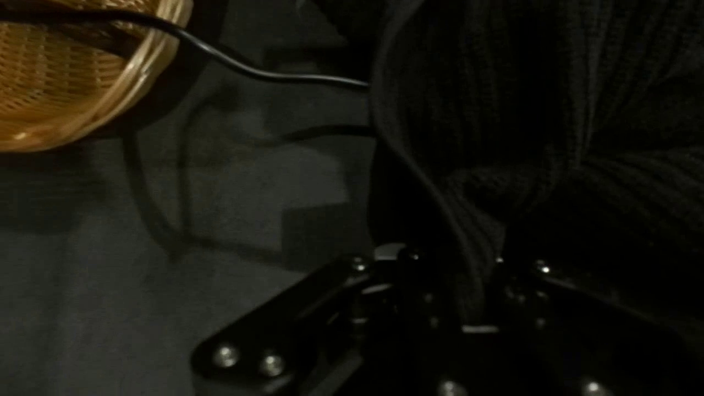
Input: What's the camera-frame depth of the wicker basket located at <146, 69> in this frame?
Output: Looking through the camera, the wicker basket located at <146, 69> is about 0.170 m away.
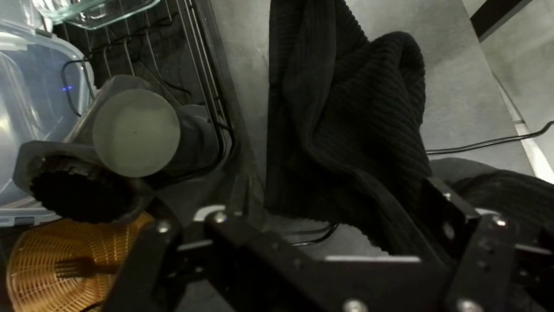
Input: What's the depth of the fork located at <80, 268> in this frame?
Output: Looking through the camera, the fork located at <80, 268> is about 0.420 m away.
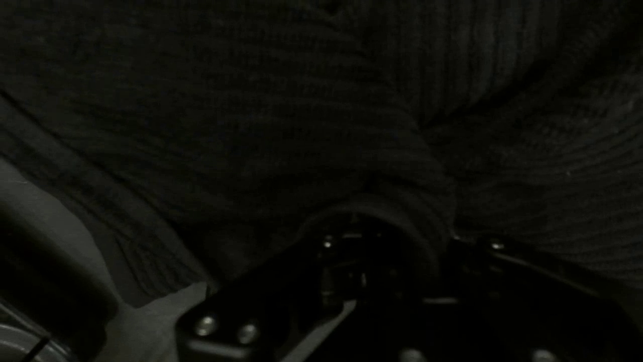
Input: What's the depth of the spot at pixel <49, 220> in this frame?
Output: Looking through the camera, the spot at pixel <49, 220> is about 0.232 m away.
